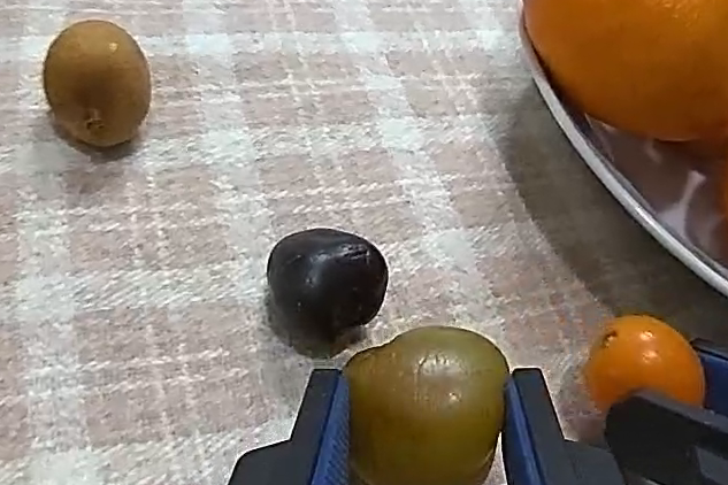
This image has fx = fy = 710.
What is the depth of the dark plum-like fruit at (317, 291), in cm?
14.9
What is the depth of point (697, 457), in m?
0.120
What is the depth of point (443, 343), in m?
0.124
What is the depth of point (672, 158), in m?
0.223
